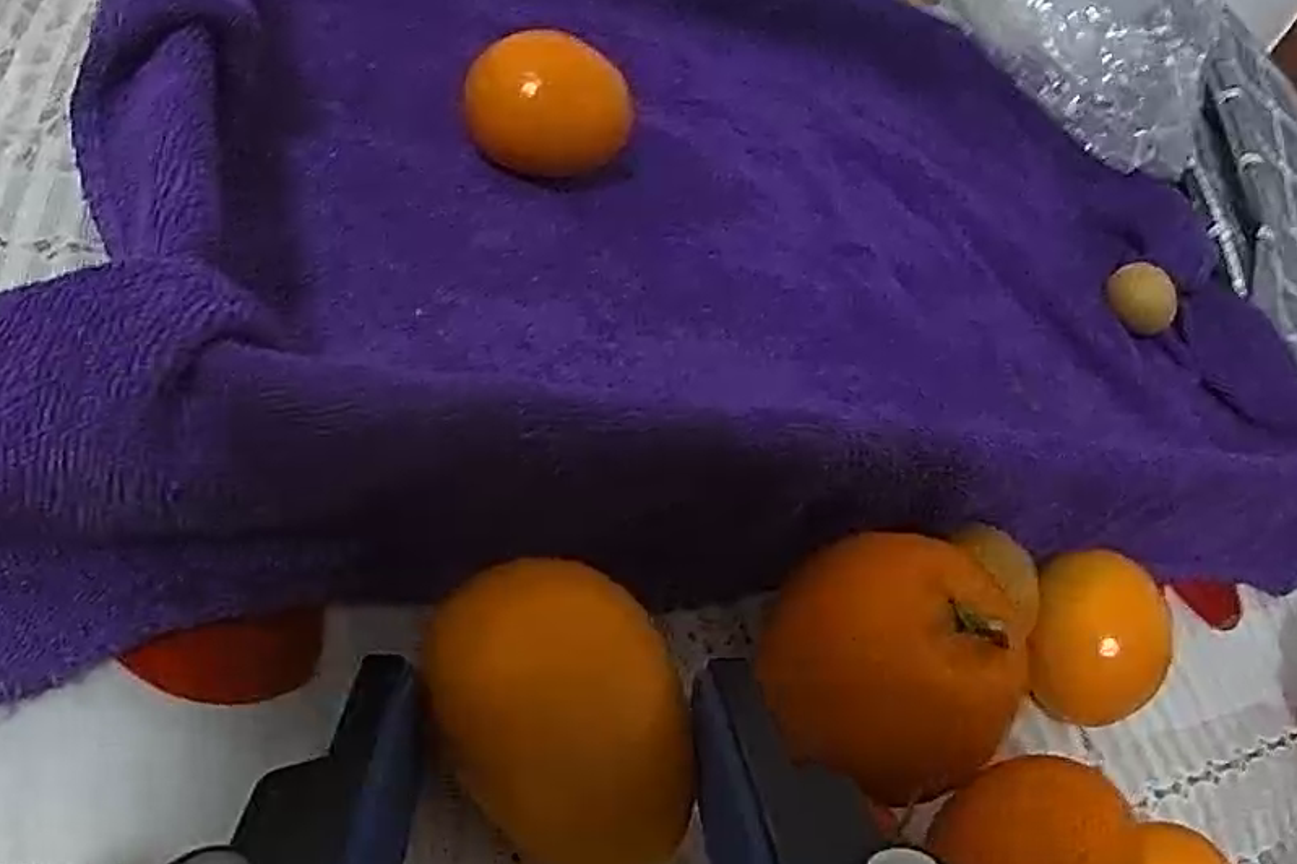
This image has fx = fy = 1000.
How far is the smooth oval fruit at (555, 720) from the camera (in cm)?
11.6
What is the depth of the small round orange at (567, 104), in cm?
21.3
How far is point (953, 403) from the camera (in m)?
0.220
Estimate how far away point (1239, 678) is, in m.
0.209
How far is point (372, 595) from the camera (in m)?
0.137
